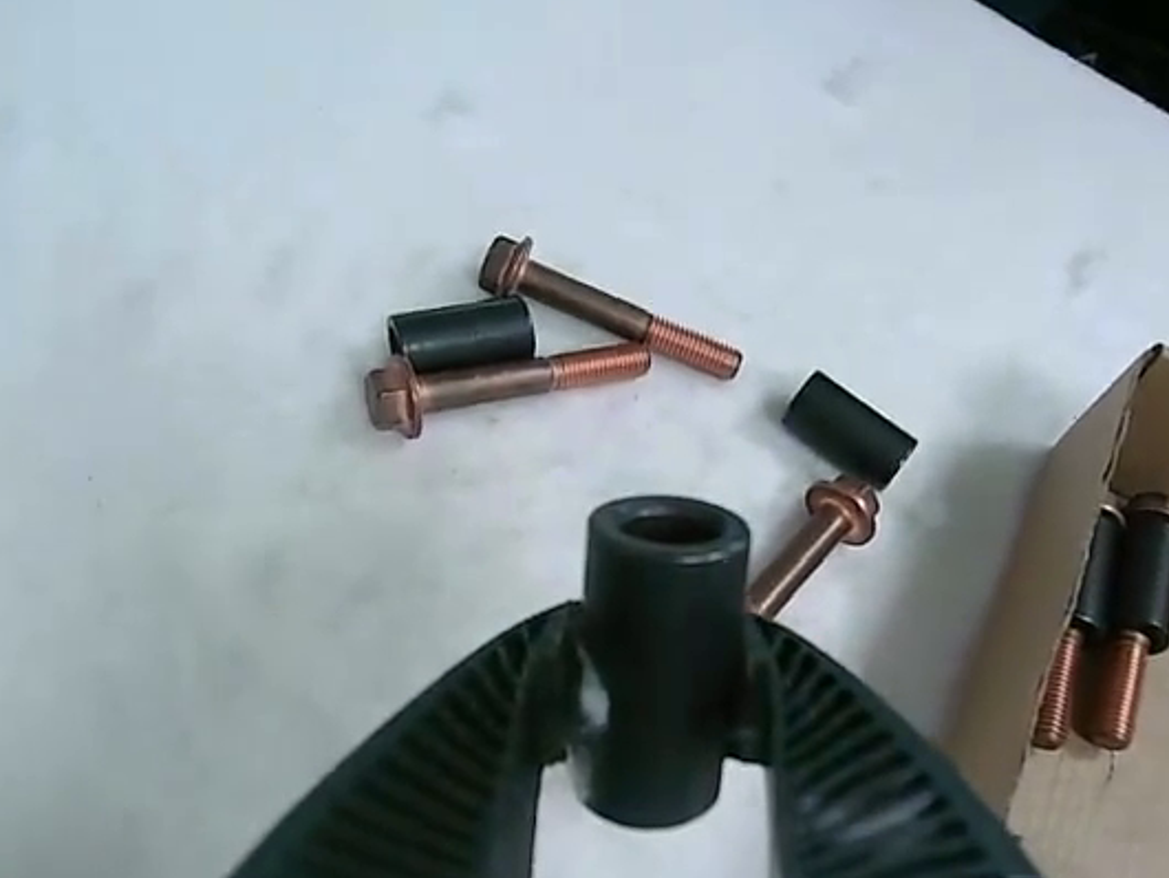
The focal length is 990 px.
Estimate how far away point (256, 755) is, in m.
0.21
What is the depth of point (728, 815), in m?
0.23
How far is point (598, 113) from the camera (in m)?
0.34
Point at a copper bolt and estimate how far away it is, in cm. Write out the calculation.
Pixel: (508, 268)
Endpoints: (485, 256), (739, 351)
Span in pixels = √((739 − 485)² + (351 − 256)²) = 271 px
True span ≈ 7.6 cm
Distance = focal length × true span ÷ span in pixels = 990 × 7.6 ÷ 271 = 27.8 cm
